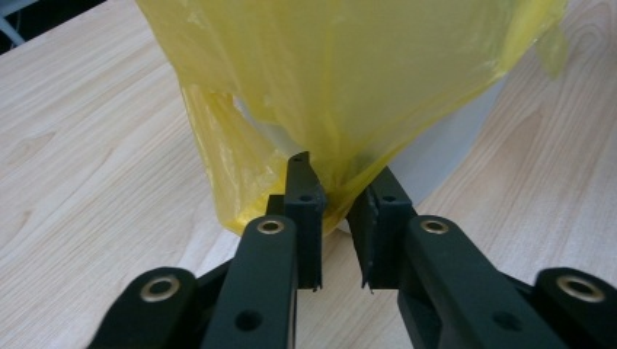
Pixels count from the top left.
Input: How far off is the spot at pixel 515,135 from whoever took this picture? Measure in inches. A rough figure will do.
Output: Somewhere near 8 in.
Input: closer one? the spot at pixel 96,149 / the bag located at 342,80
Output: It's the bag located at 342,80.
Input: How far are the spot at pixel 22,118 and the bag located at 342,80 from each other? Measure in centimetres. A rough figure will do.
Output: I get 32 cm.
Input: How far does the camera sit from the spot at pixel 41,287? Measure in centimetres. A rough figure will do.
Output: About 18 cm.
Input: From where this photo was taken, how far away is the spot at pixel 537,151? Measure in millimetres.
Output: Its depth is about 187 mm.
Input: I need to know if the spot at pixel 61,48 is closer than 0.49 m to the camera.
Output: yes
